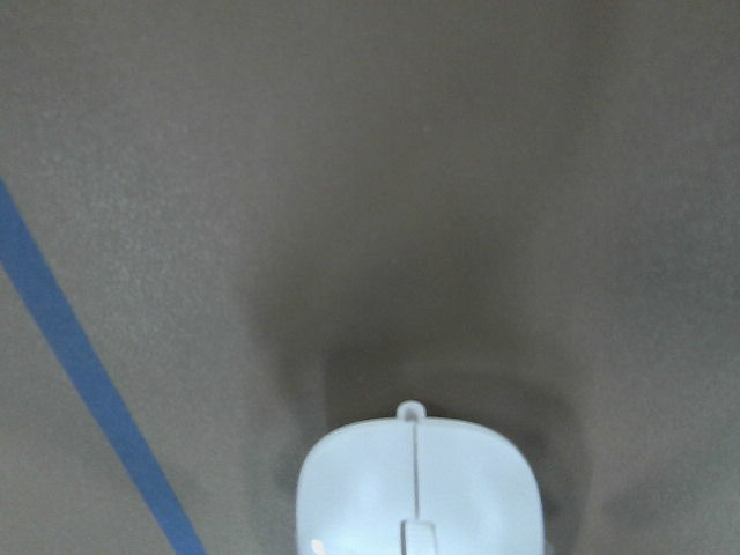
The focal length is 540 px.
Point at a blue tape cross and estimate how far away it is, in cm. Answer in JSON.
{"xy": [21, 259], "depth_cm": 11.2}
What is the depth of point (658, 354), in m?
0.115
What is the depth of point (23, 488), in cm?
15.5
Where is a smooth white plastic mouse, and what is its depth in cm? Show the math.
Position in the image: (407, 485)
Edges: (300, 478), (534, 478)
Size in the image = 534 - 300 = 234 px
Real size ~ 5.1 cm
Depth = focal length * real size / size in the image = 540 * 5.1 / 234 = 11.8 cm
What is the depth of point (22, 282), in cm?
11.5
